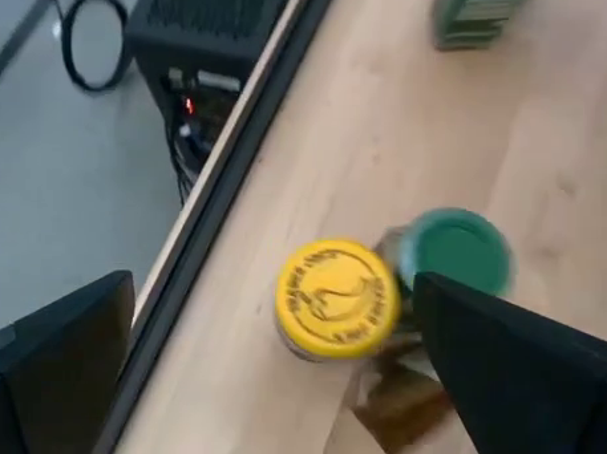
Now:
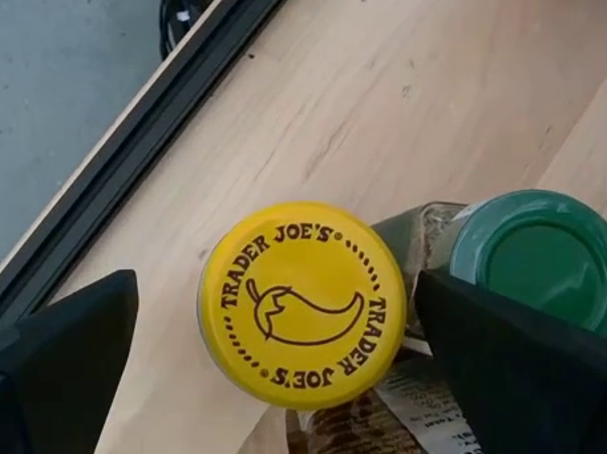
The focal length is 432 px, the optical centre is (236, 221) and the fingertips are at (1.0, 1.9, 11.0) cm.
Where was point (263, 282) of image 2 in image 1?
[309, 291]
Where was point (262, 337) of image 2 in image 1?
[320, 321]
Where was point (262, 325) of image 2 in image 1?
[317, 315]
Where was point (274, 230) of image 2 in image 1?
[306, 261]
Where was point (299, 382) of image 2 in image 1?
[350, 338]
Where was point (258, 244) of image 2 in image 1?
[299, 273]
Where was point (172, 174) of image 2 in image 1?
[223, 257]
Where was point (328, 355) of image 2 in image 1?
[360, 318]
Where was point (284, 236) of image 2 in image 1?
[313, 263]
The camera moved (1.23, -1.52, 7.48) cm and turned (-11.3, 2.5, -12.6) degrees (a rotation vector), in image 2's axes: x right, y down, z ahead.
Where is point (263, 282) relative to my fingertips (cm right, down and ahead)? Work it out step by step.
Match in image 1: (309, 291)
Lens distortion: small
Without the rotation = (309, 291) rotated by (11.3, -2.5, 12.6) degrees = (281, 218)
Shift in y = 218 - 282 = -64 px
Pixels from centre = 218 - 221 = -3 px
Depth = (focal length * move down - pixels from centre * move ahead) / shift = (432 * (-1.52) - (-3) * 7.48) / (-64) = (-656.64 - (-22.44)) / (-64) = -634.2 / (-64) = 9.9 cm
Right of the camera = (x - centre x) * depth / focal length = (263 - 236) * 9.9 / 432 = 0.6 cm
Down from the camera = (y - centre y) * depth / focal length = (282 - 221) * 9.9 / 432 = 1.4 cm
From the fingertips = (right, down, depth) - fingertips = (0.6, 1.4, 9.9) - (1.0, 1.9, 11.0) = (-0.4, -0.5, -1.1) cm
If I closed now, would that point be between the fingertips? yes
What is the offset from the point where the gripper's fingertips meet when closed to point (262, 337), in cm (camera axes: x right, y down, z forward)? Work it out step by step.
Match in image 1: (320, 321)
Lens distortion: small
Without the rotation = (320, 321) rotated by (11.3, -2.5, 12.6) degrees = (285, 248)
Shift in y = 248 - 337 = -89 px
Pixels from centre = 248 - 221 = 27 px
Depth = (focal length * move down - pixels from centre * move ahead) / shift = (432 * (-1.52) - 27 * 7.48) / (-89) = (-656.64 - 201.96) / (-89) = -858.6 / (-89) = 9.6 cm
Right of the camera = (x - centre x) * depth / focal length = (262 - 236) * 9.6 / 432 = 0.6 cm
Down from the camera = (y - centre y) * depth / focal length = (337 - 221) * 9.6 / 432 = 2.6 cm
From the fingertips = (right, down, depth) - fingertips = (0.6, 2.6, 9.6) - (1.0, 1.9, 11.0) = (-0.4, 0.7, -1.4) cm
If I closed now, would that point be between the fingertips? yes
